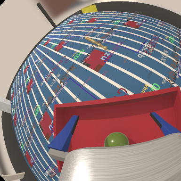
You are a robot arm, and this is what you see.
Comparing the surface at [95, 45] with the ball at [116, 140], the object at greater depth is the surface at [95, 45].
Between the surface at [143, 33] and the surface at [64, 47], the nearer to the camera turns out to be the surface at [143, 33].
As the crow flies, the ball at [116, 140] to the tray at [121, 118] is 2 in.
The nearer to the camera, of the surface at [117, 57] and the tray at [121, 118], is the tray at [121, 118].
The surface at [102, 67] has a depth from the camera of 8 in.
